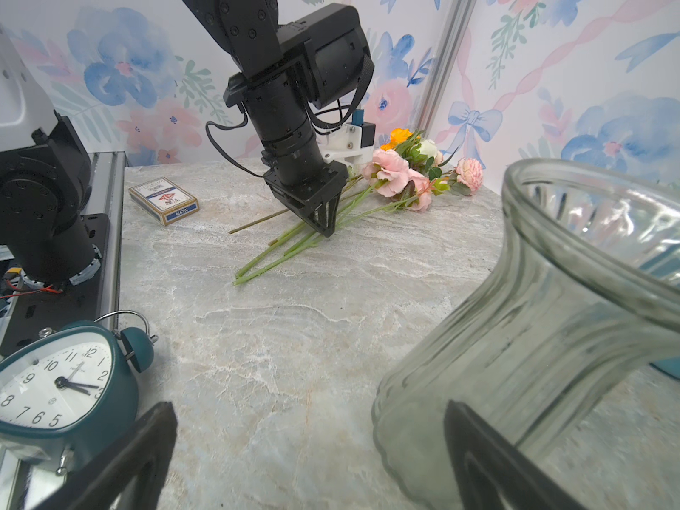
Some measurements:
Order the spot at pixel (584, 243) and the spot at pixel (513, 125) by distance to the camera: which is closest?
the spot at pixel (584, 243)

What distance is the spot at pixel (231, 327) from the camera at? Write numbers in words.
twenty-nine centimetres

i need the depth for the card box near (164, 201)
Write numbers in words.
thirty-nine centimetres

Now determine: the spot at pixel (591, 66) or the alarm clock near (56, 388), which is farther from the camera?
the spot at pixel (591, 66)

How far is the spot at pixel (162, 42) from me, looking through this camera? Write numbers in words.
forty-four centimetres

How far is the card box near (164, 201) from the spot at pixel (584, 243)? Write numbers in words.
forty-five centimetres

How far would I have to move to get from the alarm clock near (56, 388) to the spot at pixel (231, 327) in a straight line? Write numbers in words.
fourteen centimetres

